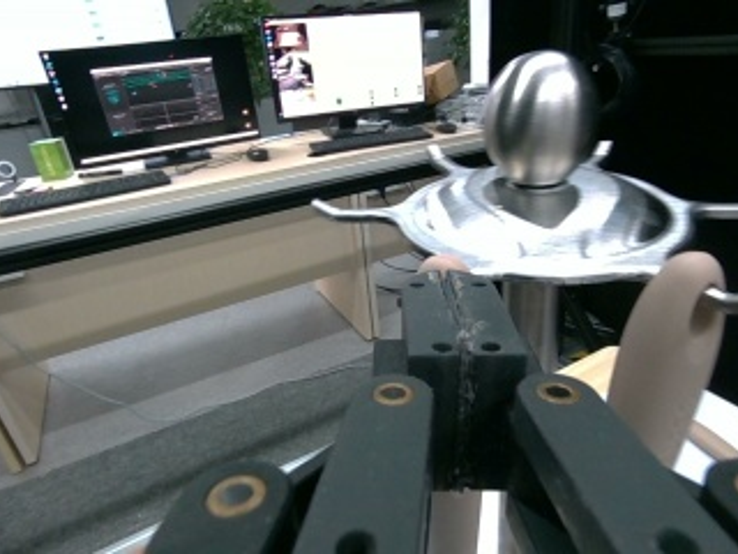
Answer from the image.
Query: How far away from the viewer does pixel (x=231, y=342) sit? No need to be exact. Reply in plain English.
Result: Pixel (x=231, y=342) lies at roughly 207 centimeters from the camera.
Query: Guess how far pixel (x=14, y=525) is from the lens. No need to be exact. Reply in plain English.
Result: Pixel (x=14, y=525) is at a depth of 135 centimeters.
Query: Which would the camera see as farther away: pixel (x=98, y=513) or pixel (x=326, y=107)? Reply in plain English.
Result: Checking pixel (x=98, y=513) against pixel (x=326, y=107), the farther from the camera turns out to be pixel (x=326, y=107).
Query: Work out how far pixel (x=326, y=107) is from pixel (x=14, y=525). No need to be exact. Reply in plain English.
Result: The segment joining pixel (x=326, y=107) and pixel (x=14, y=525) has a length of 157 centimeters.
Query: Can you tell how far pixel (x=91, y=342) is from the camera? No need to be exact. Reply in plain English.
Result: Along the camera's viewing axis, pixel (x=91, y=342) is 152 centimeters out.
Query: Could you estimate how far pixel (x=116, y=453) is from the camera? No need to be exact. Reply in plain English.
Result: Pixel (x=116, y=453) has a depth from the camera of 155 centimeters.
